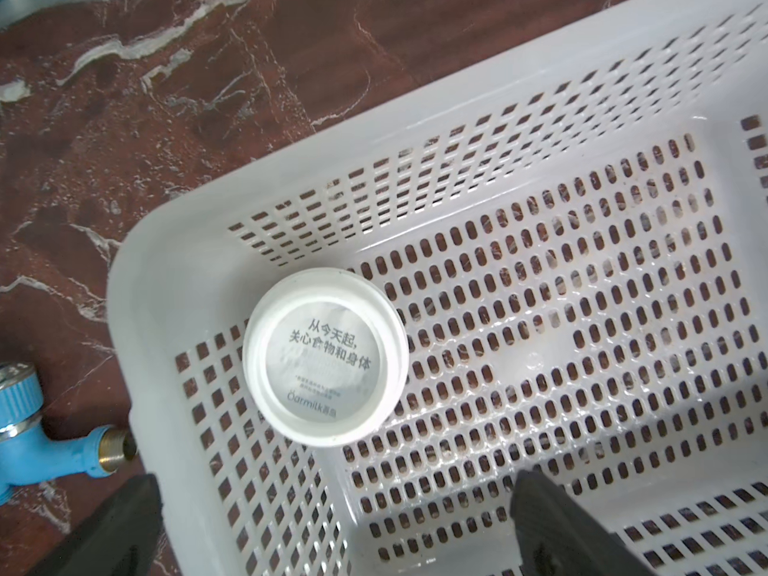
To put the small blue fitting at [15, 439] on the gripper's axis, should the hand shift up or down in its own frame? Down.
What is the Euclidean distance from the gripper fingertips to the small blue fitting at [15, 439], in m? About 0.240 m.
